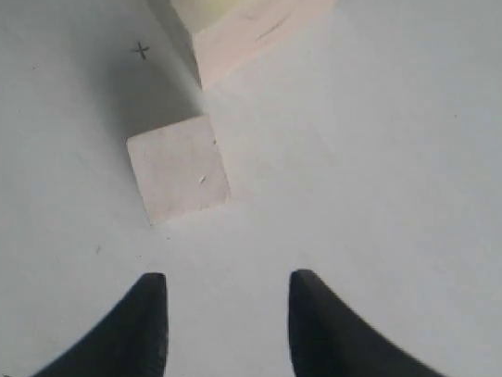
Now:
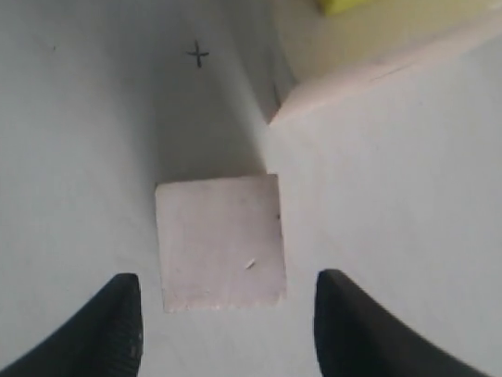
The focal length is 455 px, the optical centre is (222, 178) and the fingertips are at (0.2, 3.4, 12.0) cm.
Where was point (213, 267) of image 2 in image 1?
[176, 187]
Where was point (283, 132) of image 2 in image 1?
[214, 92]
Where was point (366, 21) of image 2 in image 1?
out of view
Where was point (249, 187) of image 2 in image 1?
[190, 126]
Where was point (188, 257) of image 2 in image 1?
[158, 184]
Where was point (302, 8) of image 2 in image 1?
out of view
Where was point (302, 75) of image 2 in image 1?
[194, 29]
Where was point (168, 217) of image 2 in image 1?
[138, 159]
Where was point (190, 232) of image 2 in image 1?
[156, 167]
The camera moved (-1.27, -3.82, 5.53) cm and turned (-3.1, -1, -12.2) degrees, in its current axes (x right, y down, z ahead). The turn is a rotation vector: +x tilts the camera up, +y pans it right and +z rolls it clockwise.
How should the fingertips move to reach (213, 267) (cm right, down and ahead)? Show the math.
Match in image 1: (176, 187)
Lens distortion: small
Corrected for the turn = (176, 187) rotated by (3.1, 1, 12.2) degrees = (186, 153)
Parallax in y = 153 − 267 = -114 px
Pixels from centre = 153 − 178 = -25 px
Depth = (focal length × move down − pixels from centre × move ahead) / parallax = (455 × (-3.82) − (-25) × 5.53) / (-114) = (-1738.1 − (-138.25)) / (-114) = -1599.85 / (-114) = 14.0 cm
Right of the camera = (x − centre x) × depth / focal length = (213 − 222) × 14.0 / 455 = -0.3 cm
Down from the camera = (y − centre y) × depth / focal length = (267 − 178) × 14.0 / 455 = 2.7 cm
Offset = (right, down, depth) − fingertips = (-0.3, 2.7, 14.0) − (0.2, 3.4, 12.0) = (-0.5, -0.7, 2.0) cm
Would closing now pinch that exact spot? no
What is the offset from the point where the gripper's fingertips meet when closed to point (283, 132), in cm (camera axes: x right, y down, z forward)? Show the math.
Match in image 1: (214, 92)
Lens distortion: small
Corrected for the turn = (214, 92) rotated by (3.1, 1, 12.2) degrees = (243, 67)
Parallax in y = 67 − 132 = -65 px
Pixels from centre = 67 − 178 = -111 px
Depth = (focal length × move down − pixels from centre × move ahead) / parallax = (455 × (-3.82) − (-111) × 5.53) / (-65) = (-1738.1 − (-613.83)) / (-65) = -1124.27 / (-65) = 17.3 cm
Right of the camera = (x − centre x) × depth / focal length = (283 − 222) × 17.3 / 455 = 2.3 cm
Down from the camera = (y − centre y) × depth / focal length = (132 − 178) × 17.3 / 455 = -1.7 cm
Offset = (right, down, depth) − fingertips = (2.3, -1.7, 17.3) − (0.2, 3.4, 12.0) = (2.1, -5.1, 5.3) cm
Would closing now pinch that exact spot? no
